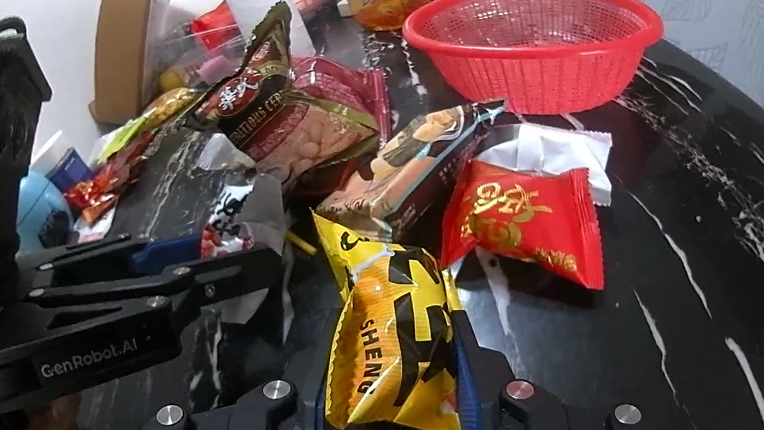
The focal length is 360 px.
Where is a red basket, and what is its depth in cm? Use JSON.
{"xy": [581, 67], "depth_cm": 15.1}
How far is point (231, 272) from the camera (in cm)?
12.8
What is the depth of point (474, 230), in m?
0.14
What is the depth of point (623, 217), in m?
0.15
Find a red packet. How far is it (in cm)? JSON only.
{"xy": [529, 217], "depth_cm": 12.5}
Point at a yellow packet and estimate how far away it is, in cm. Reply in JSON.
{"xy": [391, 369], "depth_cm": 8.7}
